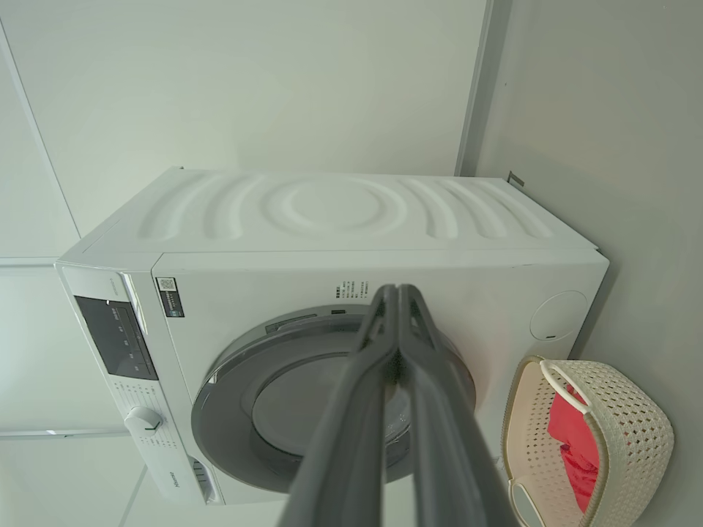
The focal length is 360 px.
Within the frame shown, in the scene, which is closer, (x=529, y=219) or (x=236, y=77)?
(x=529, y=219)

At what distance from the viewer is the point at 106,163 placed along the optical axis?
97.9 cm

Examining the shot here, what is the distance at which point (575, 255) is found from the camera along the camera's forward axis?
19.63 inches

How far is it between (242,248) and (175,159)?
589 millimetres

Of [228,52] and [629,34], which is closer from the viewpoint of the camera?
[629,34]

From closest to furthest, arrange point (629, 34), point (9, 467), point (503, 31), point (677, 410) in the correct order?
1. point (677, 410)
2. point (629, 34)
3. point (503, 31)
4. point (9, 467)

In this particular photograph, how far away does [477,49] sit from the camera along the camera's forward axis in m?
0.88

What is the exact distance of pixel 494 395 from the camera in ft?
1.91

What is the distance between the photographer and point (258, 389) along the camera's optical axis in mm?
560

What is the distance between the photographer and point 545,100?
28.65 inches

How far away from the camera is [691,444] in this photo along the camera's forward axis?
1.225 feet

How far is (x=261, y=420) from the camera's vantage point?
2.007 ft

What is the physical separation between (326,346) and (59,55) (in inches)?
36.05

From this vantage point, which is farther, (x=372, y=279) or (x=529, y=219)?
(x=529, y=219)

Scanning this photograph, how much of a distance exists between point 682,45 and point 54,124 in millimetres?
1242

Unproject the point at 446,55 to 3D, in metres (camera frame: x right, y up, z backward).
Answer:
(0.229, 0.502, -0.880)

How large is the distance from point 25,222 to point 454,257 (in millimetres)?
1155

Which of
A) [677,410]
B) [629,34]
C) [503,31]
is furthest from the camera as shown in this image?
[503,31]

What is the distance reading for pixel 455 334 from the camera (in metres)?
0.52

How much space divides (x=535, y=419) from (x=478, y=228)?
33.5cm

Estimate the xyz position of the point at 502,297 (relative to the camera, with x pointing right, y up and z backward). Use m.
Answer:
(0.218, -0.049, -0.499)

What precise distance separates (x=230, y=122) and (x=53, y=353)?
995 millimetres

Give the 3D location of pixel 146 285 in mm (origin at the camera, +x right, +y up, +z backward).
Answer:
(-274, -31, -501)
